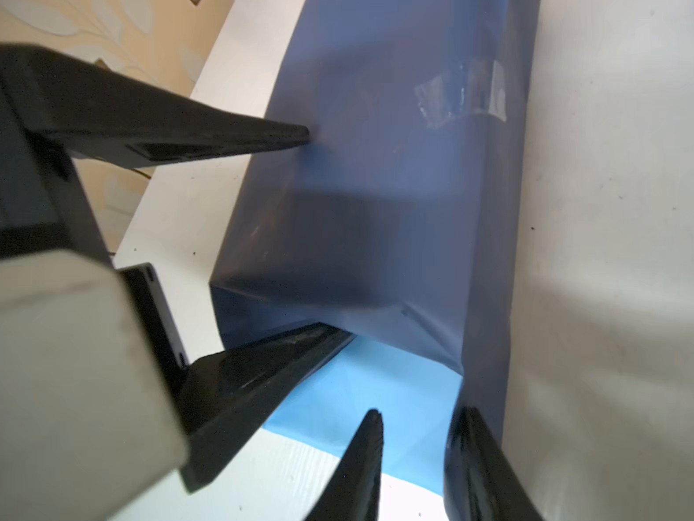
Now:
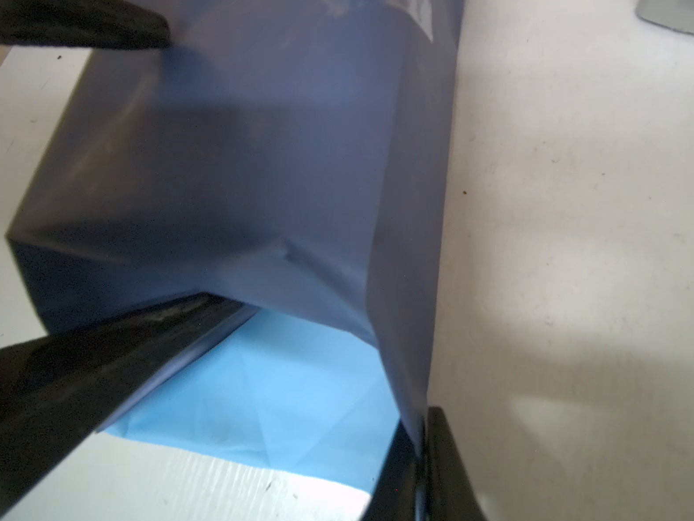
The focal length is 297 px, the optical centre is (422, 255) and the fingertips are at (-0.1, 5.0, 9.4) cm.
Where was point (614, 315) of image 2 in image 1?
[688, 347]
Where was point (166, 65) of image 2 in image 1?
[306, 157]
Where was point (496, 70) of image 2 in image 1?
[560, 112]
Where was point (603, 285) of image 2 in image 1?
[676, 318]
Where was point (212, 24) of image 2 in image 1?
[340, 126]
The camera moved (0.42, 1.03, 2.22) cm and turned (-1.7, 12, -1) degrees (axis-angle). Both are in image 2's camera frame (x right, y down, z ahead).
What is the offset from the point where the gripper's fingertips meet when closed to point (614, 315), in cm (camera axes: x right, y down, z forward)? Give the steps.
Match in image 1: (688, 347)
Lens distortion: small
With the camera's turn undone = (688, 347) rotated by (1.7, -12, 1) degrees = (590, 329)
Parallax in x = 590 - 614 = -24 px
Pixels from centre = 590 - 422 = 168 px
Depth = (focal length · move right - pixels from centre · move ahead) / parallax = (297 · 0.42 - 168 · 2.22) / (-24) = (124.74 - 372.96) / (-24) = -248.22 / (-24) = 10.3 cm
Right of the camera ≈ 6.7 cm
Down from the camera ≈ 1.9 cm
From the fingertips = (right, down, depth) - fingertips = (6.7, 1.9, 10.3) - (-0.1, 5.0, 9.4) = (6.8, -3.1, 0.9) cm
Is that point where the fingertips would close? no
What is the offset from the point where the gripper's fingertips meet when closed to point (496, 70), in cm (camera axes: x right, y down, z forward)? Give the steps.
Match in image 1: (560, 112)
Lens distortion: small
With the camera's turn undone = (560, 112) rotated by (1.7, -12, 1) degrees = (494, 113)
Parallax in y = 113 - 70 = 43 px
Pixels from centre = 113 - 255 = -142 px
Depth = (focal length · move down - pixels from centre · move ahead) / parallax = (297 · 1.03 - (-142) · 2.22) / 43 = (305.91 - (-315.24)) / 43 = 621.15 / 43 = 14.4 cm
Right of the camera ≈ 3.6 cm
Down from the camera ≈ -8.4 cm
From the fingertips = (right, down, depth) - fingertips = (3.6, -8.4, 14.4) - (-0.1, 5.0, 9.4) = (3.7, -13.4, 5.0) cm
Is that point where the fingertips would close? no
